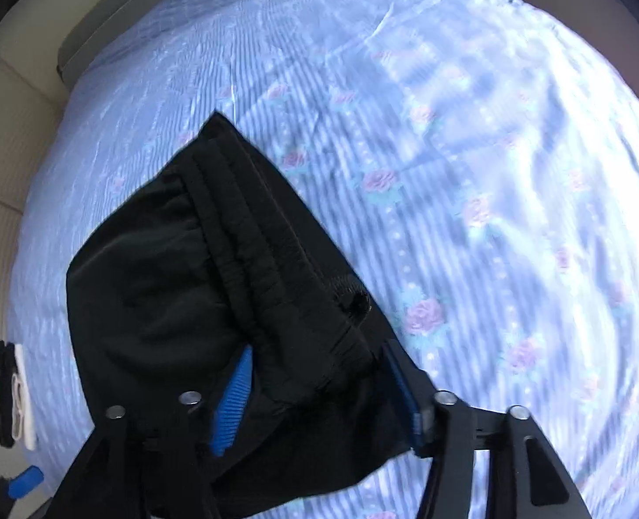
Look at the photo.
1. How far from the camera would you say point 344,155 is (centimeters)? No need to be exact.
16cm
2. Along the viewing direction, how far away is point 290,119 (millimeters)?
181mm
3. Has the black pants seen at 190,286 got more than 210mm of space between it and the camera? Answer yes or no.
no
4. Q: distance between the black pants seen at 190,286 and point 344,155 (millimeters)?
119mm
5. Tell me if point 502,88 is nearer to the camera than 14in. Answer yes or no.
yes
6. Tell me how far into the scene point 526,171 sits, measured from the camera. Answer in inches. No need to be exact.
5in
